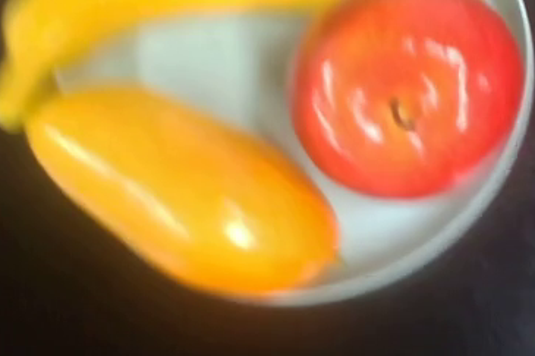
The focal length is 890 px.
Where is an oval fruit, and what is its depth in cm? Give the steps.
Pixel: (204, 199)
Endpoints: (33, 117), (327, 264)
Size in pixels = √((327 - 33)² + (264 - 117)²) = 329 px
Actual size ≈ 11.7 cm
Depth = focal length · actual size / size in pixels = 890 · 11.7 / 329 = 31.7 cm
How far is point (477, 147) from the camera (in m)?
0.296
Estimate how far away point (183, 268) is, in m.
0.302
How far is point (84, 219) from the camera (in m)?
0.363
